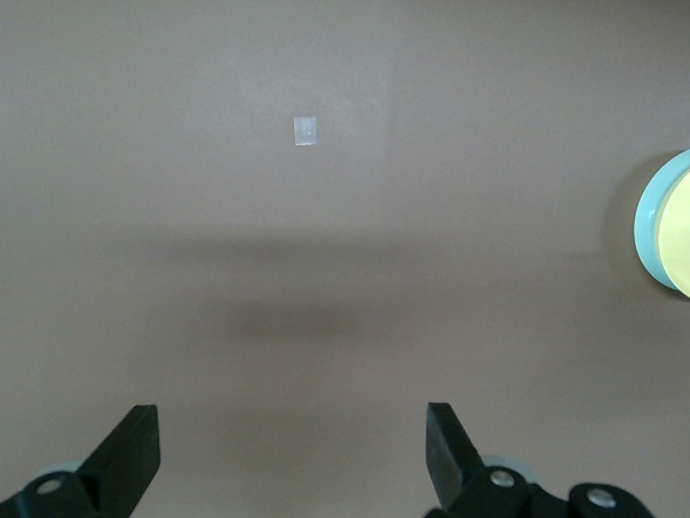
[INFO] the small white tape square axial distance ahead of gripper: 357 millimeters
